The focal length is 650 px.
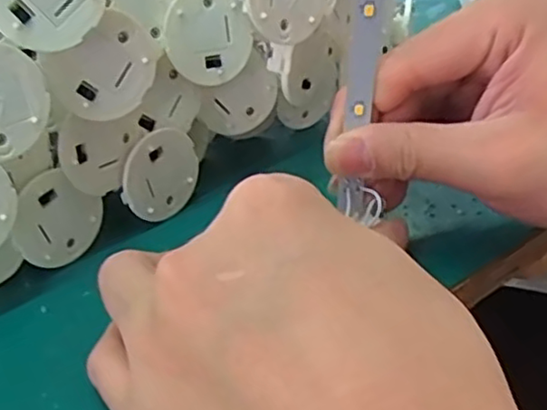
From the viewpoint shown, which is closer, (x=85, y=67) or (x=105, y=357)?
(x=105, y=357)

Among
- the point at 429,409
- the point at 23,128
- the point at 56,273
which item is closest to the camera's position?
the point at 429,409

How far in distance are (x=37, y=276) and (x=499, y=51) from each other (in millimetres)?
181

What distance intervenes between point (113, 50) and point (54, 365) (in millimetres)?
111

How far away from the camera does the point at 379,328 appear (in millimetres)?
150

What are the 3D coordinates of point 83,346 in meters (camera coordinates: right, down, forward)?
(-0.065, 0.048, 0.217)

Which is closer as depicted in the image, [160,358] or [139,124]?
[160,358]

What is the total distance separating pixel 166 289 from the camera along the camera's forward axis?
6.45 inches

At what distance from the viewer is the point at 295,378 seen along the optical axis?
148 millimetres

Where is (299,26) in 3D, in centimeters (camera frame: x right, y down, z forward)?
(1.0, -6.9, 25.6)

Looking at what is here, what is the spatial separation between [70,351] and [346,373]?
0.365 ft

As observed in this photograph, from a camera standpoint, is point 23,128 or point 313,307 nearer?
point 313,307

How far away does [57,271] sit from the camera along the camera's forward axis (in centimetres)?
24.8

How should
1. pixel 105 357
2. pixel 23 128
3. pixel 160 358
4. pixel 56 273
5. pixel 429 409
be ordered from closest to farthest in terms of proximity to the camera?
pixel 429 409 < pixel 160 358 < pixel 105 357 < pixel 23 128 < pixel 56 273

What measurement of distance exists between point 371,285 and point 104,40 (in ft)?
0.433

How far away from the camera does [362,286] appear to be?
155 mm

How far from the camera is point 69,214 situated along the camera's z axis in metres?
0.248

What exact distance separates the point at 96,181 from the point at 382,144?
108 mm

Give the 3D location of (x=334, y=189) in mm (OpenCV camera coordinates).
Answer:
(22, -6, 245)

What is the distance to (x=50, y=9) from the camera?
8.28 inches

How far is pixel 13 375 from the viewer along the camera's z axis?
20.7 centimetres

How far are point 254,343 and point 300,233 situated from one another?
29 mm

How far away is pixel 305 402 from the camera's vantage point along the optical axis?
14.7cm
